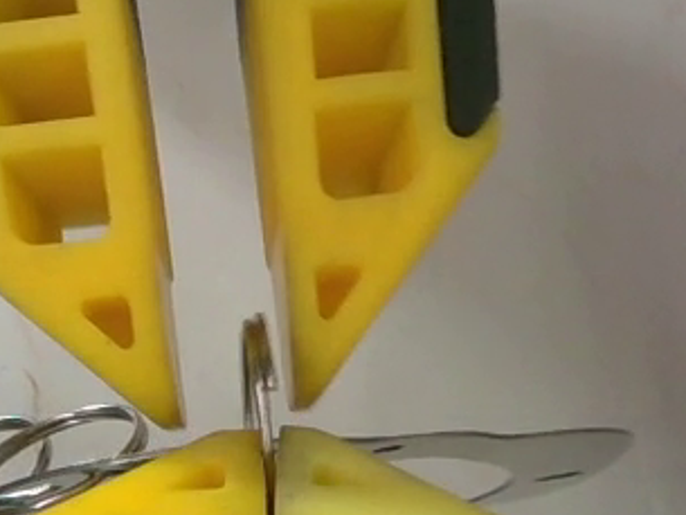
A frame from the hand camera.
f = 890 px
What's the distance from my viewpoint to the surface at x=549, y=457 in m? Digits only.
0.290
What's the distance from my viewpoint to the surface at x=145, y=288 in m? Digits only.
0.093
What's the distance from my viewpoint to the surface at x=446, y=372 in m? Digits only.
0.296
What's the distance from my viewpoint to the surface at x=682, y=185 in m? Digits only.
0.339
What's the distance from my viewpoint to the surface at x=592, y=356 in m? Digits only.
0.306
